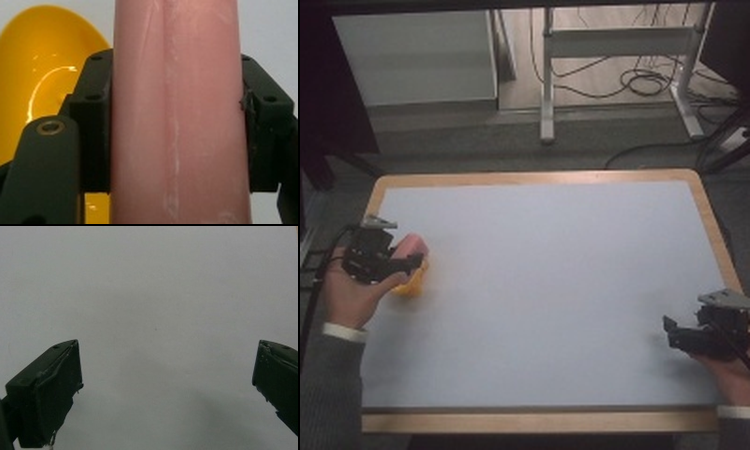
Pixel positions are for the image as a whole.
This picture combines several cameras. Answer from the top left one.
**whats closer to the camera pixel x=268, y=115 or pixel x=15, y=125**
Should be pixel x=268, y=115.

**Can you tell how far the shiny yellow bowl-like dish at x=34, y=85 is from the camera?**
The camera is 18.9 cm from the shiny yellow bowl-like dish at x=34, y=85.

**Looking at this photo, is pixel x=285, y=130 or pixel x=104, y=14 farther from where the picture was taken?**
pixel x=104, y=14

